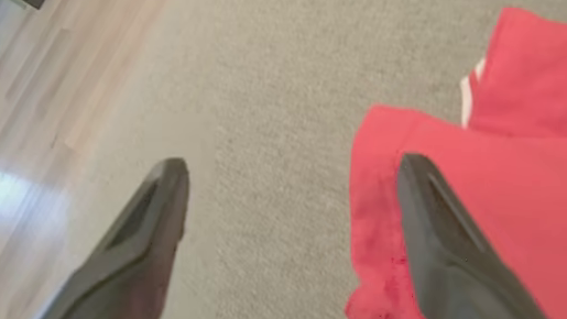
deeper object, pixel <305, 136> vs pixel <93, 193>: Pixel <93, 193>
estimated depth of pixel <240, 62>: 32 cm
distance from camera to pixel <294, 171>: 25 cm
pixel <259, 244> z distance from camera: 26 cm
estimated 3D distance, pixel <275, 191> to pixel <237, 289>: 5 cm
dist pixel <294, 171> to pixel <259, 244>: 4 cm
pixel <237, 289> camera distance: 26 cm
